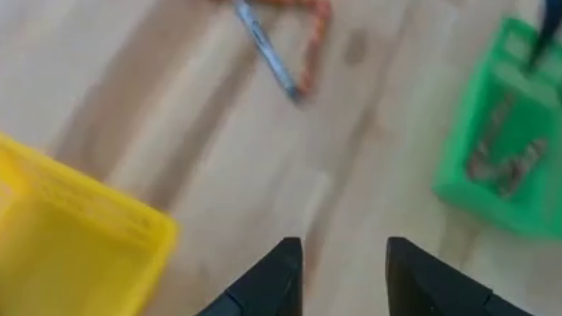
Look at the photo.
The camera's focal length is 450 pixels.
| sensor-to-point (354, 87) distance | 36 centimetres |
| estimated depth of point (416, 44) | 38 centimetres |
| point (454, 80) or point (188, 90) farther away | point (454, 80) |
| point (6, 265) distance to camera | 26 centimetres |
